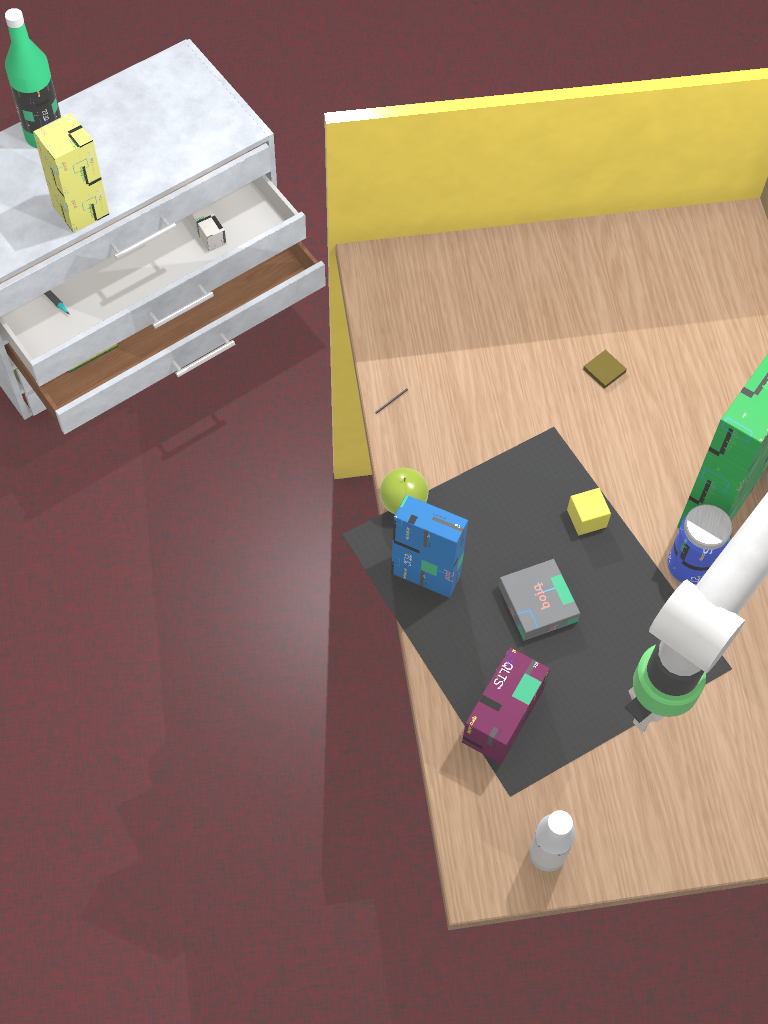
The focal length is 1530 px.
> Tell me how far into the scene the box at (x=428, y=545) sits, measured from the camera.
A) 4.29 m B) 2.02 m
B) 2.02 m
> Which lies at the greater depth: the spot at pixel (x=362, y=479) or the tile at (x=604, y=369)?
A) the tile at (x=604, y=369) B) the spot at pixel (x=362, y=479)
B) the spot at pixel (x=362, y=479)
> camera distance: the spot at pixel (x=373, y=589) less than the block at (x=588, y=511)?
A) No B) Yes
A) No
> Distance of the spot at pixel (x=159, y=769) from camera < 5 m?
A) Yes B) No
A) Yes
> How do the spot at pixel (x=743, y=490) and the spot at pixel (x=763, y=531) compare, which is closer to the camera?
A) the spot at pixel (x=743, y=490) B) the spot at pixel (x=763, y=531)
B) the spot at pixel (x=763, y=531)
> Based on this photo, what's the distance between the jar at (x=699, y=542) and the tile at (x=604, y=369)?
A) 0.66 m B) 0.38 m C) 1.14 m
B) 0.38 m
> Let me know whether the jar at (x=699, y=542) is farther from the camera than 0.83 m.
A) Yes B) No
A) Yes
